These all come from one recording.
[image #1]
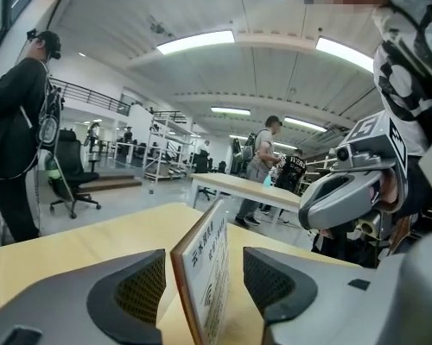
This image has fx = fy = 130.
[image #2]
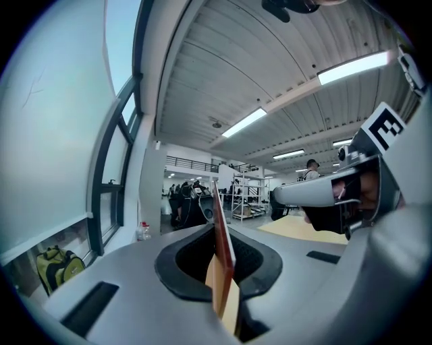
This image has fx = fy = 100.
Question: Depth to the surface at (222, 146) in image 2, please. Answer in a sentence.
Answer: The depth is 3.81 meters.

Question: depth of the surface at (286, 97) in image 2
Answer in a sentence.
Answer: It's about 1.30 meters away.

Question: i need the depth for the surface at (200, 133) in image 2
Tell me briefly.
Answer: Estimated at 2.99 meters.

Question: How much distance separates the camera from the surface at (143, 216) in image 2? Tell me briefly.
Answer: 1.50 meters.

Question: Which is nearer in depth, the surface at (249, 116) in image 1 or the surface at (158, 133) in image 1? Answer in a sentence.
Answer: The surface at (158, 133) in image 1 is the nearer one.

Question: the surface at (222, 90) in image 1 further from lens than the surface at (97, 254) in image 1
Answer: yep

